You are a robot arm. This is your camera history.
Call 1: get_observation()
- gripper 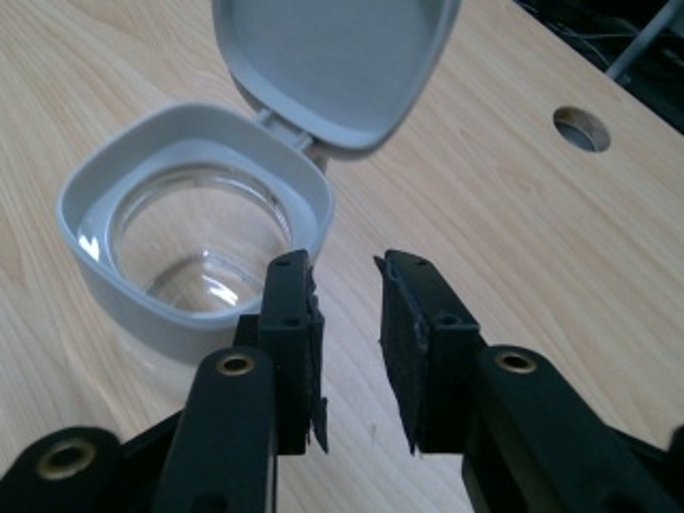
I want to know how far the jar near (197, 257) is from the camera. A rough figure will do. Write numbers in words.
twenty-four centimetres
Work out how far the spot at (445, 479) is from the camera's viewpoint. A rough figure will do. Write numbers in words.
twenty-two centimetres
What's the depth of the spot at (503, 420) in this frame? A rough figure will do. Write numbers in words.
six centimetres
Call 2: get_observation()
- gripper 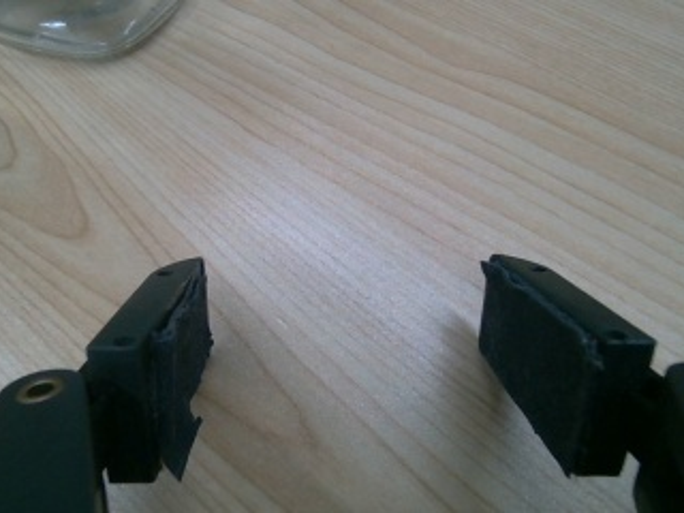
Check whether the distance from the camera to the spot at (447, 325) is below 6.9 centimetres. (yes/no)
no
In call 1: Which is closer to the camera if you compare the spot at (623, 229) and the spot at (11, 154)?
the spot at (11, 154)
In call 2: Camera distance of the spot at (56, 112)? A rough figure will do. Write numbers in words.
fourteen centimetres
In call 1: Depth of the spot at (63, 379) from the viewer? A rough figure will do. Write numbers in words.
twenty centimetres
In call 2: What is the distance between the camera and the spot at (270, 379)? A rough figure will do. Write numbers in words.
ten centimetres
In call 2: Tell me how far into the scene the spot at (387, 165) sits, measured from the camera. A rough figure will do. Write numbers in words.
fourteen centimetres
